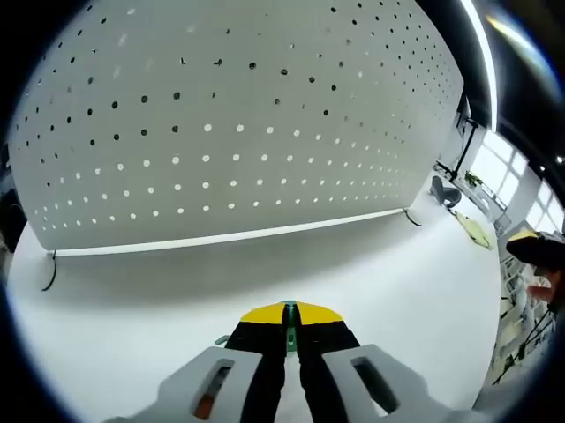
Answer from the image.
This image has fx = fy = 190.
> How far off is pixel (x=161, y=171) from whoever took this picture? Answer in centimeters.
12.4 cm
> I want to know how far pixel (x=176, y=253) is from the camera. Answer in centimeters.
17.3 cm
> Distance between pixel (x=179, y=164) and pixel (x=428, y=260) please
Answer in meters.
0.396 m
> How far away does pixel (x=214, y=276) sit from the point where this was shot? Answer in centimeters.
16.8 cm
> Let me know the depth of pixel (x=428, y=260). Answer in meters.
0.267 m
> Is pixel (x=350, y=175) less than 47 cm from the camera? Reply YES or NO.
YES
